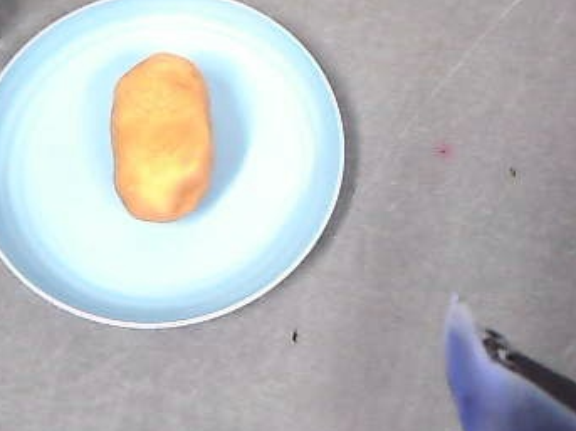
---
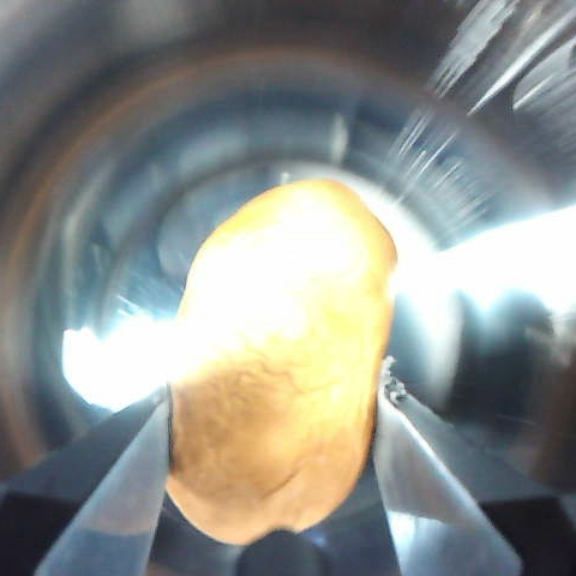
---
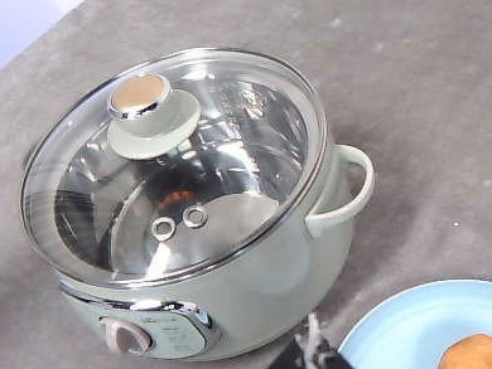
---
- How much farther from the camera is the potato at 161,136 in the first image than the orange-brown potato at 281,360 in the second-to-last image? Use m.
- 0.25 m
